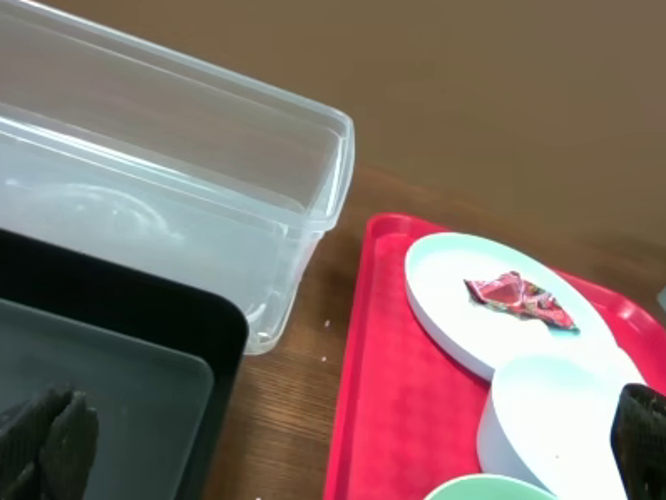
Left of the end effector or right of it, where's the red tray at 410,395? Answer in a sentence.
Horizontally, the red tray at 410,395 is offset from the gripper to the right.
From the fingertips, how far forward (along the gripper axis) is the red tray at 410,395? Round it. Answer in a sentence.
For the fingertips to be even with the red tray at 410,395, the arm must advance 18 cm.
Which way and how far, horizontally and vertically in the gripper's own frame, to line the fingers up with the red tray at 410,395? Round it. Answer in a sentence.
In the tool frame, pointing the fingers straight at the red tray at 410,395 calls for a shift of 4 cm to the right and 17 cm down.
